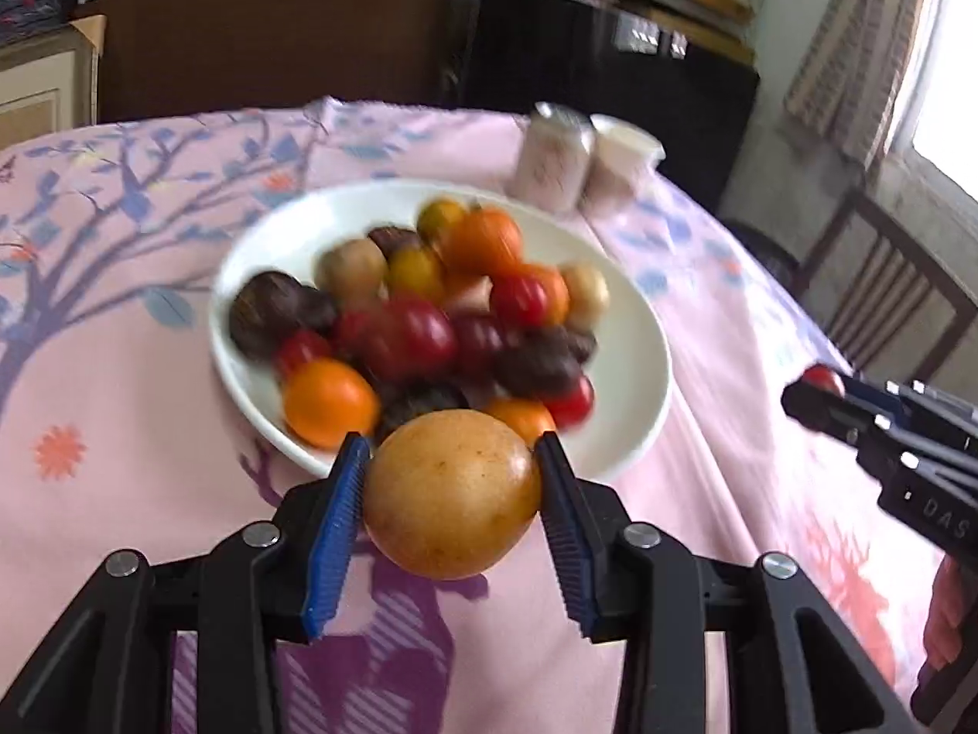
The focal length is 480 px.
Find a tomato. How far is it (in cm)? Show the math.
Pixel: (303, 347)
Edges: (274, 365), (324, 338)
Size in pixels = √((324 - 274)² + (365 - 338)²) = 57 px
Physical size ≈ 2.7 cm
Depth = focal length · physical size / size in pixels = 480 · 2.7 / 57 = 22.7 cm
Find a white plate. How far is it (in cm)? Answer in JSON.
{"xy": [630, 368], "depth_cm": 26.4}
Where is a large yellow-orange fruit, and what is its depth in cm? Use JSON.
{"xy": [454, 490], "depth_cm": 9.9}
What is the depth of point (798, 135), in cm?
112.8
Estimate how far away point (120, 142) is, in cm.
38.5
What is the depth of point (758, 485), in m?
0.231
